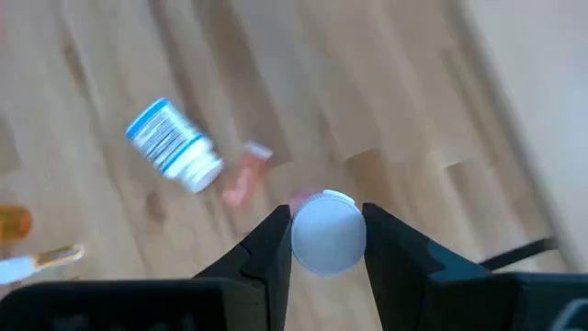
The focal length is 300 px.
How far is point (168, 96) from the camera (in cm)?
31.0
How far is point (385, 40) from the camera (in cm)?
30.7
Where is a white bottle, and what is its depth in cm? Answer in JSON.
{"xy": [168, 139], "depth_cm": 26.6}
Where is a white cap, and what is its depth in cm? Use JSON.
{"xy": [329, 222], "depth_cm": 9.8}
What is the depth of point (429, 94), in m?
0.302
